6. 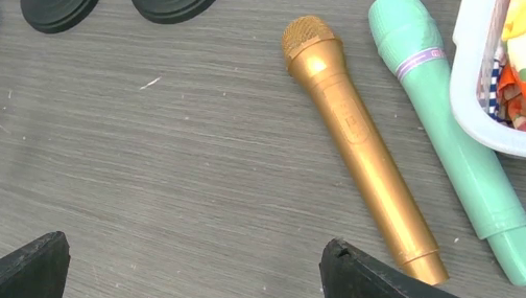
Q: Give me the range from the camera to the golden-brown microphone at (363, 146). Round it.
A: 14 inches
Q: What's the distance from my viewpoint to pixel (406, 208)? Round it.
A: 13 inches
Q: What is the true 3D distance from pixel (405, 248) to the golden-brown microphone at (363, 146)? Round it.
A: 3 inches
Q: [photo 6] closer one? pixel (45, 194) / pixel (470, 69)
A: Pixel (470, 69)
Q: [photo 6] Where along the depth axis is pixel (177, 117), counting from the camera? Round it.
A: 17 inches
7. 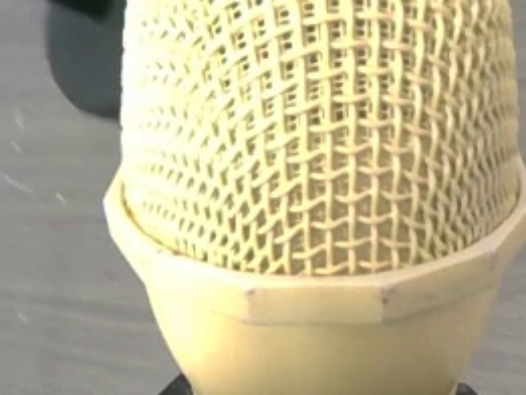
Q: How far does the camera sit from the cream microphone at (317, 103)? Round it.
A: 4 inches
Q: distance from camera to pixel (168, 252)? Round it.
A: 4 inches
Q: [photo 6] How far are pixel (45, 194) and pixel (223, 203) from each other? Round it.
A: 8 inches
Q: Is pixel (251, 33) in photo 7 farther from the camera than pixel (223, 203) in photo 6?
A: No
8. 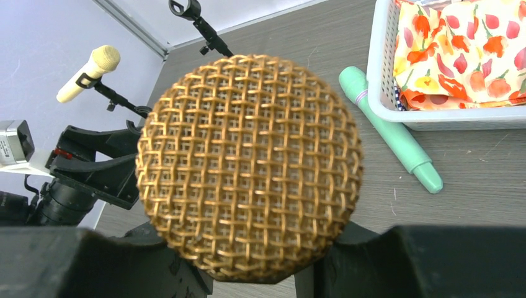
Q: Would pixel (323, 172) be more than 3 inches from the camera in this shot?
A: No
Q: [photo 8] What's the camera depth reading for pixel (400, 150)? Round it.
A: 14 inches
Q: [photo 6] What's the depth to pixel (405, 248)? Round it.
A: 13 inches
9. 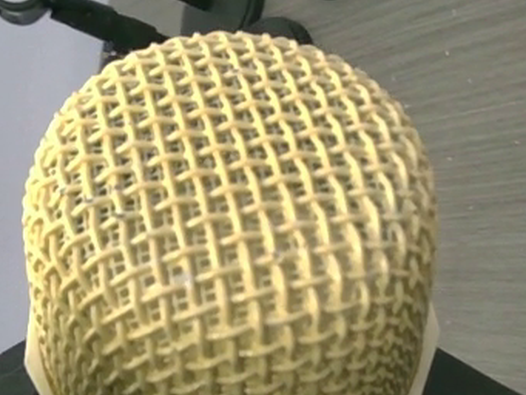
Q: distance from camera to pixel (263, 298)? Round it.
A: 3 inches
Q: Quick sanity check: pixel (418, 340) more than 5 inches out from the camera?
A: No
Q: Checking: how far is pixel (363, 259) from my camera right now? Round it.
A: 3 inches
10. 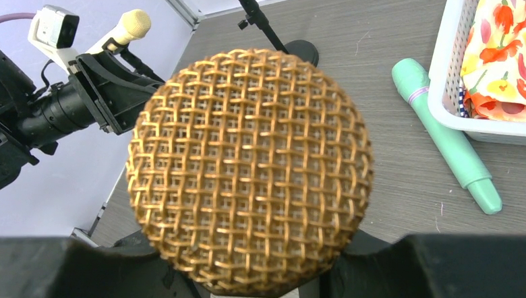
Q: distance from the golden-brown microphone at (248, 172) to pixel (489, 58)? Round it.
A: 16 inches
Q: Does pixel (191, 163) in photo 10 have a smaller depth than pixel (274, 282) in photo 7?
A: Yes
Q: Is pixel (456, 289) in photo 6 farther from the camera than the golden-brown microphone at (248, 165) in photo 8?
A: Yes
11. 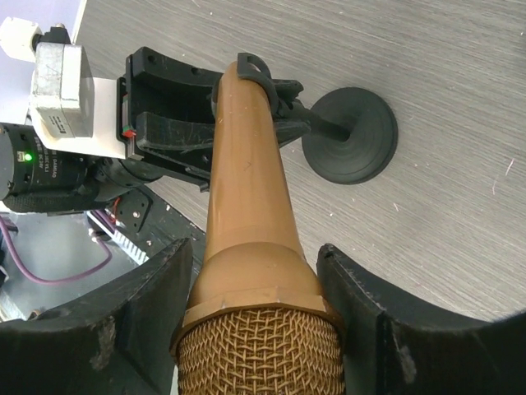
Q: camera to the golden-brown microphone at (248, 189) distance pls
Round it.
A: 5 inches
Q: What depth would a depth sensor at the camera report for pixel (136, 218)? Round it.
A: 24 inches
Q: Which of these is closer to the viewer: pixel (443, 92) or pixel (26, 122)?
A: Pixel (443, 92)
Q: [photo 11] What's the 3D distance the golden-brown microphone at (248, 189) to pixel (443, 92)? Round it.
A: 13 inches
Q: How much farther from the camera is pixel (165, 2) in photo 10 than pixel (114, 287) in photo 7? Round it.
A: 17 inches
